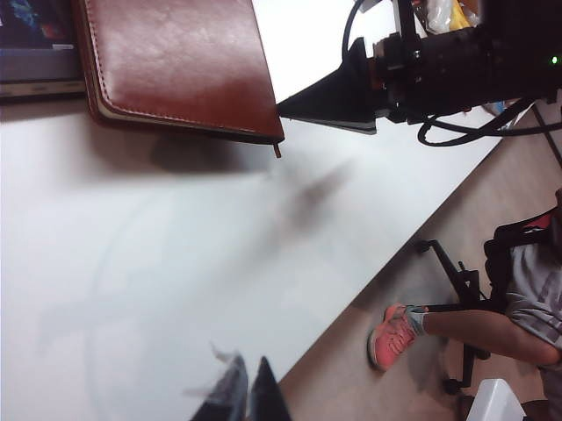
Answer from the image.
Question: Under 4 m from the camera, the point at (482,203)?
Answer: Yes.

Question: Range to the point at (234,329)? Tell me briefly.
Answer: 0.278 m from the camera.

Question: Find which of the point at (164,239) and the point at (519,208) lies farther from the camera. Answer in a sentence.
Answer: That would be the point at (519,208).

